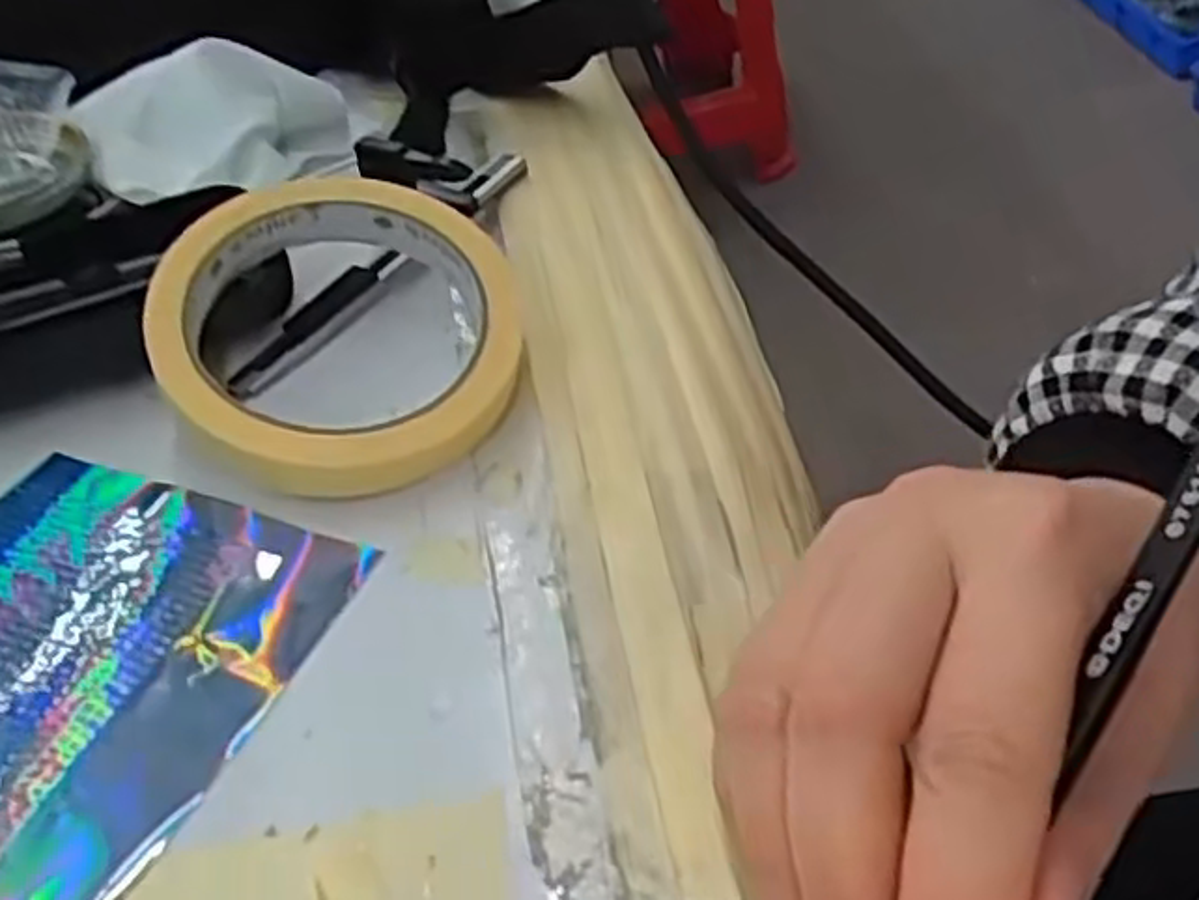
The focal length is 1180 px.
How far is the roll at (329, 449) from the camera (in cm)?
32.2
